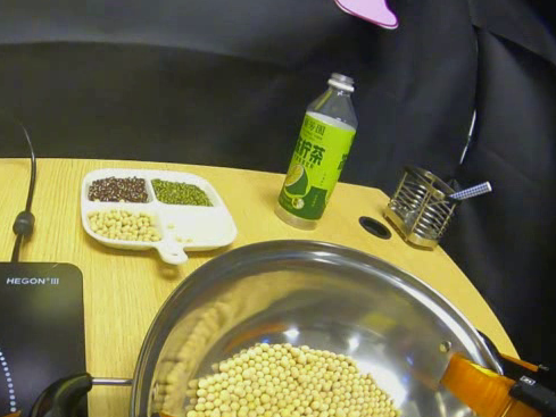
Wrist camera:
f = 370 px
The spot at pixel (17,326) and the divided tray @ (155,210) are 20.1cm apart.
The stainless steel pot @ (343,308) lies at a distance from the spot at pixel (240,34) of about 48.5cm.
The distance from the camera to the spot at pixel (248,391) is 20.0cm.
The divided tray @ (155,210) appears at a camera distance of 33.2cm.
As far as I can tell, the spot at pixel (367,398) is 23.5cm from the camera.
Between the spot at pixel (220,131) and the stainless steel pot @ (343,308), the nearer to the camera turns out to be the stainless steel pot @ (343,308).
Between the spot at pixel (187,292) and the spot at pixel (240,34), the greater distance from the camera belongs to the spot at pixel (240,34).
